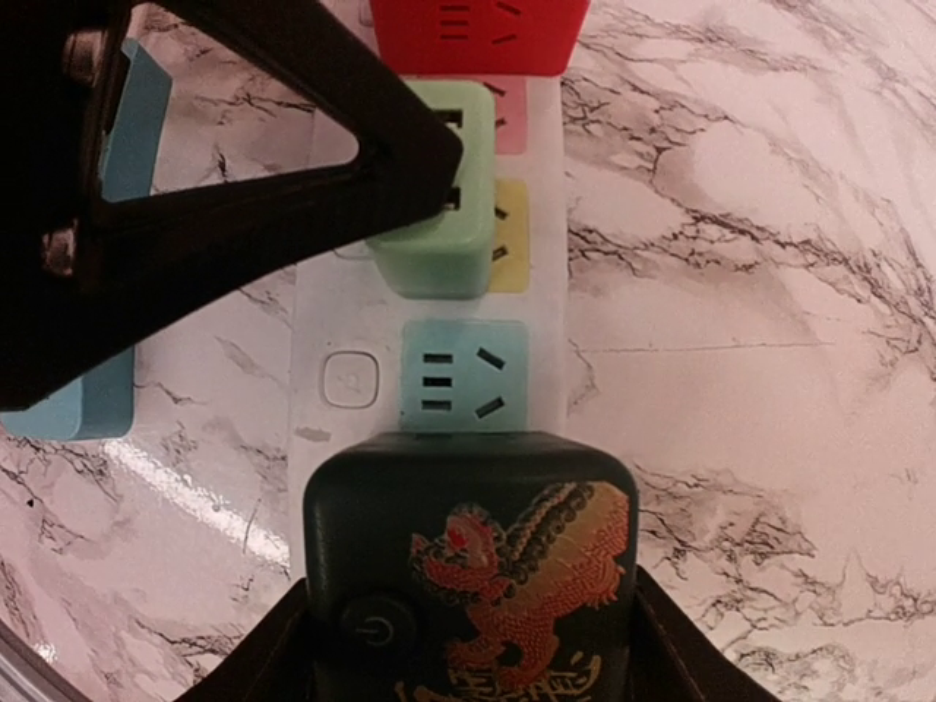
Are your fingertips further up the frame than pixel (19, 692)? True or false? True.
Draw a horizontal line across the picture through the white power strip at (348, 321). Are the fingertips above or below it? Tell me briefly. In the picture, the fingertips are below the white power strip at (348, 321).
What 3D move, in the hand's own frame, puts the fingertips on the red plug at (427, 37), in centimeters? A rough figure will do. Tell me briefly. Go 1 cm left, 11 cm up and 9 cm forward.
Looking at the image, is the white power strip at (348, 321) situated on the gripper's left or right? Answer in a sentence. In the photo, the white power strip at (348, 321) is found to the left of the gripper.
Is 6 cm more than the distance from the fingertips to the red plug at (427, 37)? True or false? False
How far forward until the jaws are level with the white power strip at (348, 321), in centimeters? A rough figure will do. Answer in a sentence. The white power strip at (348, 321) lies ahead of the gripper tips, along the gripper axis, by 6 cm.
